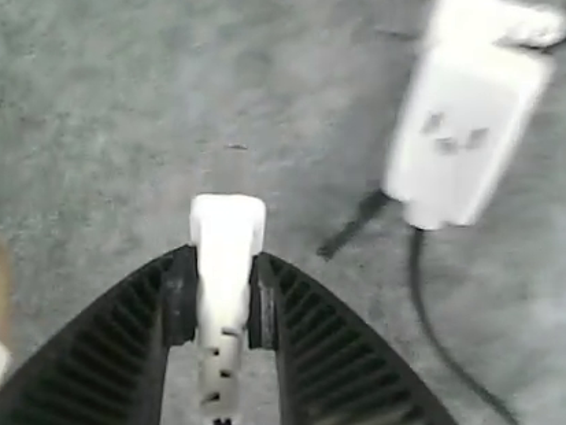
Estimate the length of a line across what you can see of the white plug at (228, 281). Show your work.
Real size ≈ 4.7 cm
Edge pixels: (228, 195), (228, 418)
Size in pixels = 418 − 195 = 223 px
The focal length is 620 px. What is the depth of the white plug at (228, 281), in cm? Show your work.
Depth = focal length × real size / size in pixels = 620 × 4.7 / 223 = 13.1 cm
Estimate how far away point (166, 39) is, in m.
0.181
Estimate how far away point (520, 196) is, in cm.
21.2
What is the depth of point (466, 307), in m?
0.231
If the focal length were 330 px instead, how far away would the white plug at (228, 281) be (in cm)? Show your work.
Depth = focal length × real size / size in pixels = 330 × 4.7 / 223 = 7.0 cm
